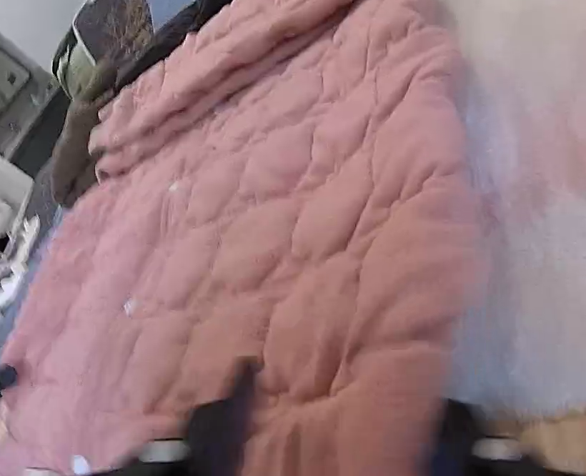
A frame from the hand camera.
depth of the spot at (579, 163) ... 0.120 meters.
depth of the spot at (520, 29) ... 0.169 meters.
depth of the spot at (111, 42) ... 1.451 meters.
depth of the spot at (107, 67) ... 0.835 meters.
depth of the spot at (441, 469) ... 0.075 meters.
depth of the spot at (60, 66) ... 1.636 meters.
